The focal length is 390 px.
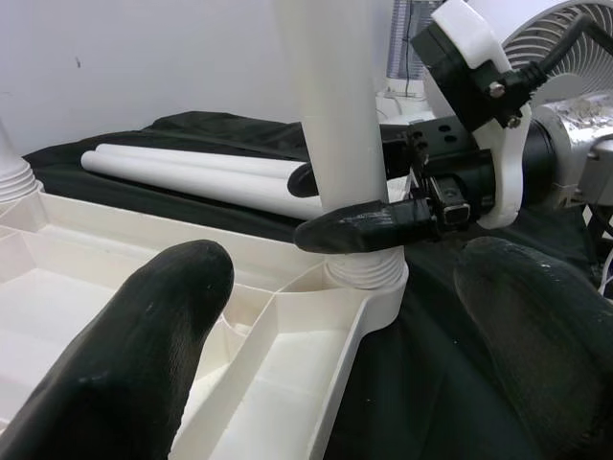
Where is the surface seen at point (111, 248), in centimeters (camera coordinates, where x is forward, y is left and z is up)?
(34.6, 17.6, -1.8)

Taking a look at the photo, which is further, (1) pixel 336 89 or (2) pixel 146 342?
(1) pixel 336 89

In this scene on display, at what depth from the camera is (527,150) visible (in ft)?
0.66

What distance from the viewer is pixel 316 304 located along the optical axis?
0.25m

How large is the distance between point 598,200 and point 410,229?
9.6 cm

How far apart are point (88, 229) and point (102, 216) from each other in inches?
1.07

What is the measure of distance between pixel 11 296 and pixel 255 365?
221 millimetres

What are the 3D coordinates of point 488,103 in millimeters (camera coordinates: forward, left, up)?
(173, -80, 56)

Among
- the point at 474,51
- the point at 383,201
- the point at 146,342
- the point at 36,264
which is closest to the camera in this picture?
the point at 146,342

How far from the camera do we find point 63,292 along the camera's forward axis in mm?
310

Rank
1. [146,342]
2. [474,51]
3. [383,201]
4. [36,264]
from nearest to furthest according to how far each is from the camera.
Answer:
[146,342], [474,51], [383,201], [36,264]

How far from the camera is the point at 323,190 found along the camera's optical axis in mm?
223

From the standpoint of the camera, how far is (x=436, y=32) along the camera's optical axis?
0.17 meters

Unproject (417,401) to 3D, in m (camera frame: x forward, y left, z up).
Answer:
(0.228, -0.063, -0.102)

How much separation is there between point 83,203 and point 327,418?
0.935ft

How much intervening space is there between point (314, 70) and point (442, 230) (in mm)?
104

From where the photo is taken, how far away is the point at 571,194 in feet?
0.68

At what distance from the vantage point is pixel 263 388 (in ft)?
0.74

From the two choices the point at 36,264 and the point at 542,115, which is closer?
the point at 542,115

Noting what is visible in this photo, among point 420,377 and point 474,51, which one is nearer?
point 474,51

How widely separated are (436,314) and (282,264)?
0.389 ft

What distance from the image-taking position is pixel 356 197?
21.7cm

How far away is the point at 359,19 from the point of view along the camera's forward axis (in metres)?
0.17
